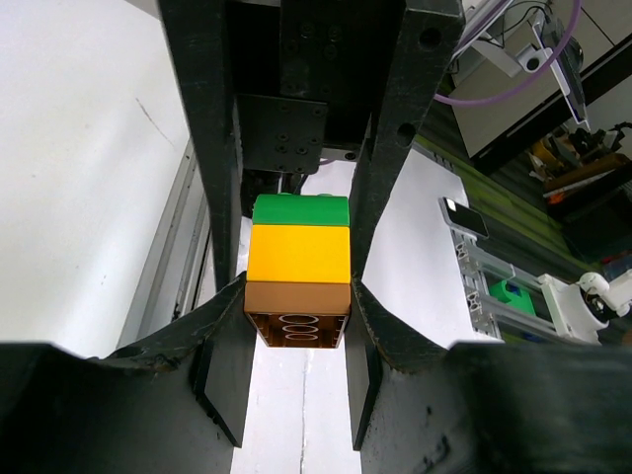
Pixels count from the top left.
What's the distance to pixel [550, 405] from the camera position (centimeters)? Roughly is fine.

It's 3 cm away.

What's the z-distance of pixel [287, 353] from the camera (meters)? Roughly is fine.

0.48 m from the camera.

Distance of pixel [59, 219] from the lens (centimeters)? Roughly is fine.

Approximately 41 cm.

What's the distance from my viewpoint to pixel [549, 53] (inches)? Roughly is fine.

Approximately 23 in.

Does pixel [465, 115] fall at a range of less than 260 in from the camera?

Yes

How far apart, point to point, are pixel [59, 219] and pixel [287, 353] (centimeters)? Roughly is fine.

roughly 29 cm

